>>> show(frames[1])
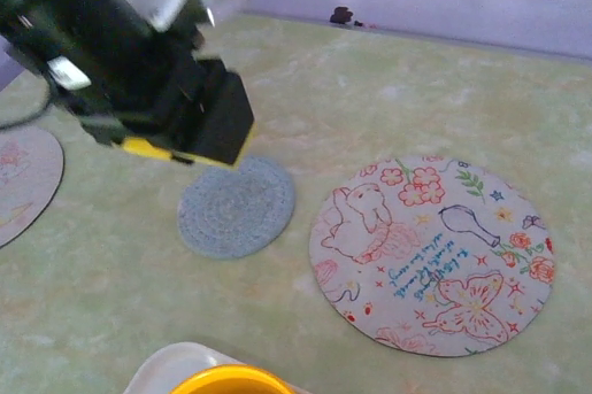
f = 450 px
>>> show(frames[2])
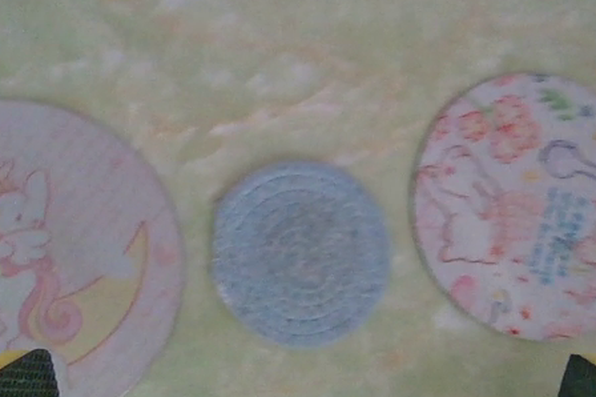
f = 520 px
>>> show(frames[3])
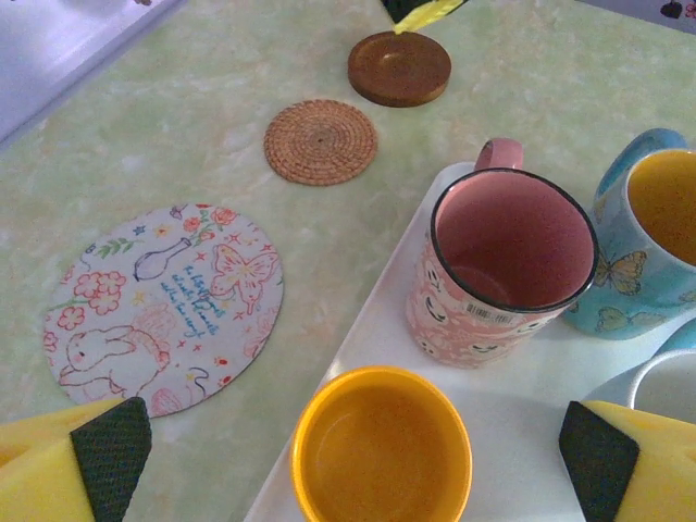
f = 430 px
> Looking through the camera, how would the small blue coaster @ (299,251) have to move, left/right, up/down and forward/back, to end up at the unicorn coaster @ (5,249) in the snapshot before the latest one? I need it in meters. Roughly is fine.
left: 0.16 / up: 0.00 / back: 0.03
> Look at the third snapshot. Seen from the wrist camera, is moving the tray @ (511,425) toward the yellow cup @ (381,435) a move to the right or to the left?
left
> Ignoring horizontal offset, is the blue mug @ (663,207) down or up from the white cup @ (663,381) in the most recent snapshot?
up
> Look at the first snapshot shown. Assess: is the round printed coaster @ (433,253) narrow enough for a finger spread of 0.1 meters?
No.
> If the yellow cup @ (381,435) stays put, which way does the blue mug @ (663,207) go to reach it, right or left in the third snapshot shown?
left
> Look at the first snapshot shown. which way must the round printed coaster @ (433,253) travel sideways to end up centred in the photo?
left
